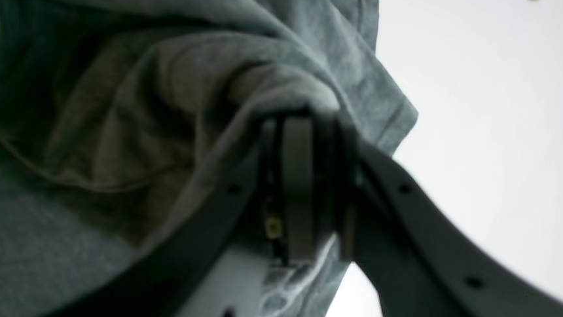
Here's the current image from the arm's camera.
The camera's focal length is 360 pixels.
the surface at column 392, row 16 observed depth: 32cm
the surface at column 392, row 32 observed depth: 32cm
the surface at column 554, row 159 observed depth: 39cm
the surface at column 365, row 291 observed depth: 29cm
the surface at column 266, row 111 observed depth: 11cm
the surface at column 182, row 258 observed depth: 7cm
